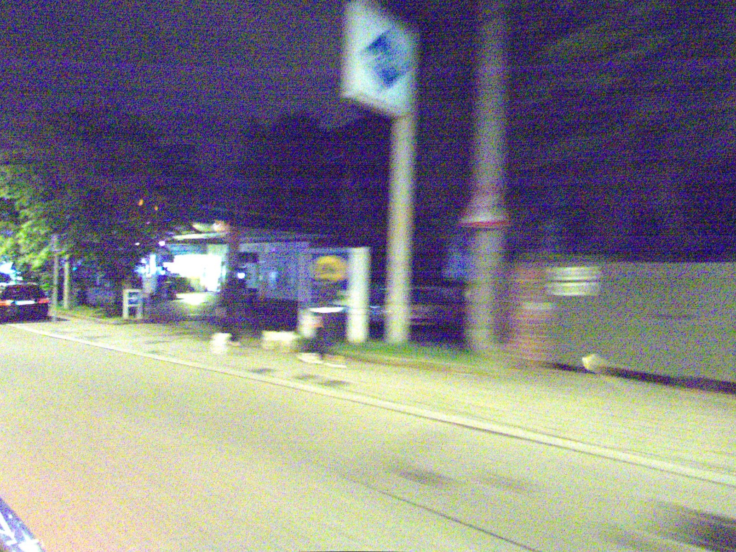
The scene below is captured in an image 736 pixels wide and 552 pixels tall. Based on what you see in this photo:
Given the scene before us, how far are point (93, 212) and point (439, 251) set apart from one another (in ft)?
62.7

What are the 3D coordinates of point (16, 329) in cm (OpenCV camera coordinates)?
(-1213, 178, 1550)

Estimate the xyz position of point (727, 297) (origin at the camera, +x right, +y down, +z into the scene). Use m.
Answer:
(4.18, 0.24, 5.46)

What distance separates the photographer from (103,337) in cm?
1254

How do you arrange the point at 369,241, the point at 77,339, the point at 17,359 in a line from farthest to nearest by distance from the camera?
the point at 369,241
the point at 77,339
the point at 17,359

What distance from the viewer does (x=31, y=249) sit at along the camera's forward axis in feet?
74.0

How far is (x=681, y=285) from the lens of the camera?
5.82 m

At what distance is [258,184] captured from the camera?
36276mm

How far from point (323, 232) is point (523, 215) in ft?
60.1

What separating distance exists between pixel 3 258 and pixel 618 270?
2949 cm

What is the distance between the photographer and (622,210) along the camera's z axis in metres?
18.8

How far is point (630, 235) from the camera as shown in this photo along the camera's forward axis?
1856cm

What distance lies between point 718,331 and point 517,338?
2456 millimetres

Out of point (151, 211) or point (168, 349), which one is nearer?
point (168, 349)

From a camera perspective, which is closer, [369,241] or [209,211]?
[209,211]

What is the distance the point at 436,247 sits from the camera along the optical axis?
29.4 meters

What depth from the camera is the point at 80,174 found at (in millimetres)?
16681

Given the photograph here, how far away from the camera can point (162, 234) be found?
19.2 metres

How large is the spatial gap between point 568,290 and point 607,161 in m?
4.16

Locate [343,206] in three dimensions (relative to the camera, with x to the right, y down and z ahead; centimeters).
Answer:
(-219, -611, 4135)

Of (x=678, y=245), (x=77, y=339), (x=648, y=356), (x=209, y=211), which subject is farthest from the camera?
(x=209, y=211)

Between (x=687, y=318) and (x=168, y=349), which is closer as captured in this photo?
(x=687, y=318)

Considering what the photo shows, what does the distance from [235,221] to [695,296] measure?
20.1m
